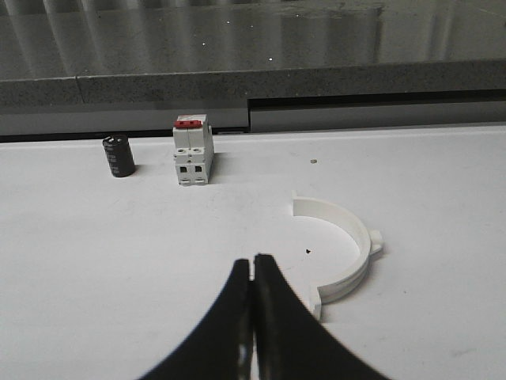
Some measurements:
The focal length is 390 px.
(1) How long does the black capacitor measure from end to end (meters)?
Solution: 0.050 m
